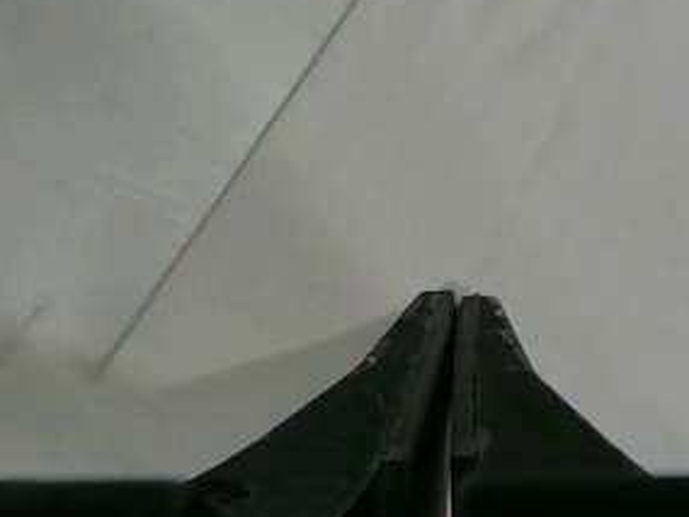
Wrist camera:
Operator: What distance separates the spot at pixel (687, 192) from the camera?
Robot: about 13.3 inches
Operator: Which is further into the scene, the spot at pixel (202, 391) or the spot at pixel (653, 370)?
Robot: the spot at pixel (653, 370)
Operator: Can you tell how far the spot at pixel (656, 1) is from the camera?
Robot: about 13.1 inches
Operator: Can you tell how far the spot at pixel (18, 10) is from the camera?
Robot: about 9.7 inches
